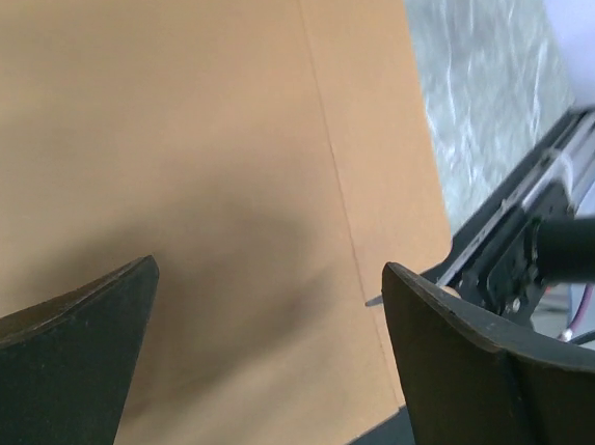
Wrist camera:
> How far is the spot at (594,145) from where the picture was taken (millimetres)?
Roughly 541 mm.
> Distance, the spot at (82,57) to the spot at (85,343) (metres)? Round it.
Roughly 0.14 m.
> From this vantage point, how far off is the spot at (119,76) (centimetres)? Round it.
Roughly 18 cm.
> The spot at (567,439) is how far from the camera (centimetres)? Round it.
Roughly 6 cm.
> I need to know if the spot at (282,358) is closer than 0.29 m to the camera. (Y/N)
Y.
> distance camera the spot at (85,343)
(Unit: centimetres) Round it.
Roughly 10 cm.
